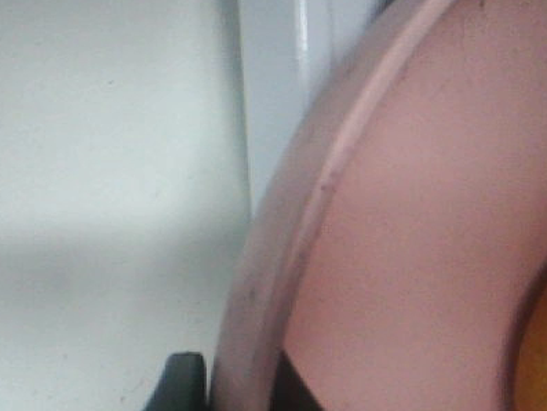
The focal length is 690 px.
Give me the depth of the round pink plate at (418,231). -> about 0.141m
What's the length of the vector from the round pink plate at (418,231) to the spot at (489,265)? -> about 0.023m
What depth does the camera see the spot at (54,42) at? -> about 0.164m
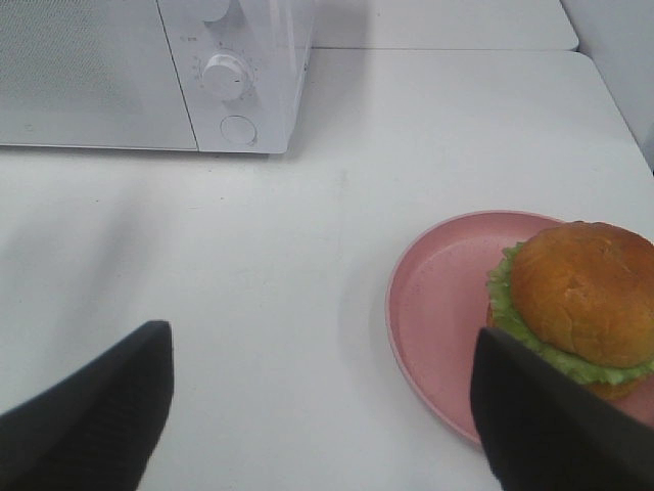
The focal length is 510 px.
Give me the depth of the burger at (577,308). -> about 0.264m
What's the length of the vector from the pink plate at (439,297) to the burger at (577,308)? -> about 0.140m
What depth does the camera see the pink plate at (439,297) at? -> about 0.398m
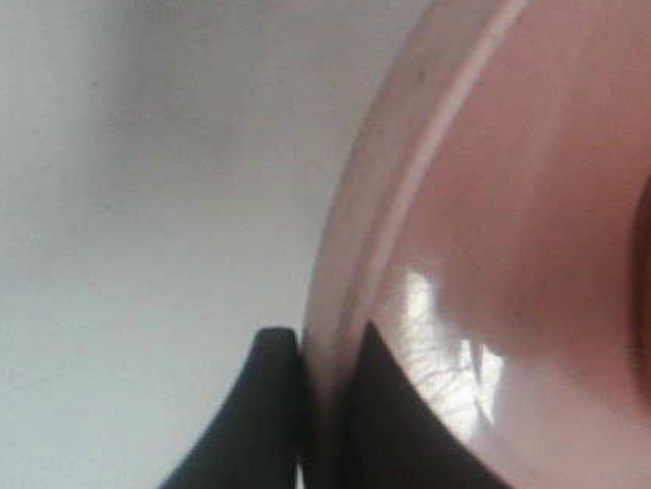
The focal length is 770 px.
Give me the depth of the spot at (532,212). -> about 0.126m
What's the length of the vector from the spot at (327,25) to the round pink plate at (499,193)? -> about 0.087m
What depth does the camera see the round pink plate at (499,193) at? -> about 0.122m
